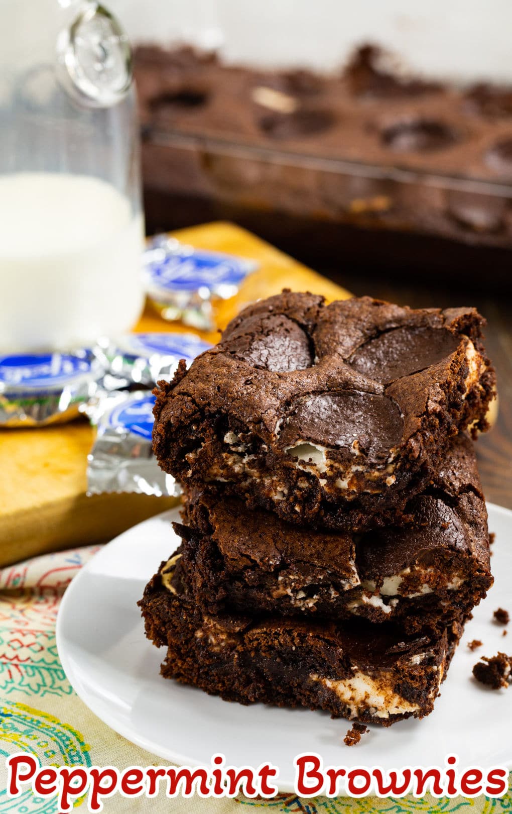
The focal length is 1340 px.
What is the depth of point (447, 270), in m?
0.518
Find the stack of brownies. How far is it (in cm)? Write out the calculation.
Position in the image: (324, 505)
Edge pixels: (292, 704), (363, 297)
Span in pixels = √((363 - 292)² + (704 - 297)²) = 413 px
True span ≈ 8.7 cm
Depth = focal length × true span / span in pixels = 1340 × 8.7 / 413 = 28.2 cm
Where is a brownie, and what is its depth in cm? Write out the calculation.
Position in the image: (326, 405)
Edge pixels: (155, 439), (492, 371)
Span in pixels = √((492 - 155)² + (439 - 371)²) = 344 px
True span ≈ 7.2 cm
Depth = focal length × true span / span in pixels = 1340 × 7.2 / 344 = 28.0 cm
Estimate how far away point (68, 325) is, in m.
0.419
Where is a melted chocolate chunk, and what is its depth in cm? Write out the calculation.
Position in the image: (346, 422)
Edge pixels: (286, 419), (401, 426)
Span in pixels = √((401 - 286)² + (426 - 419)²) = 115 px
True span ≈ 2.4 cm
Depth = focal length × true span / span in pixels = 1340 × 2.4 / 115 = 28.0 cm
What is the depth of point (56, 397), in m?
0.388
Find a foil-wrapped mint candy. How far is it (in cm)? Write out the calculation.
Position in the image: (145, 357)
Edge pixels: (103, 366), (209, 344)
Span in pixels = √((209 - 103)² + (366 - 344)²) = 108 px
True span ≈ 3.3 cm
Depth = focal length × true span / span in pixels = 1340 × 3.3 / 108 = 40.9 cm
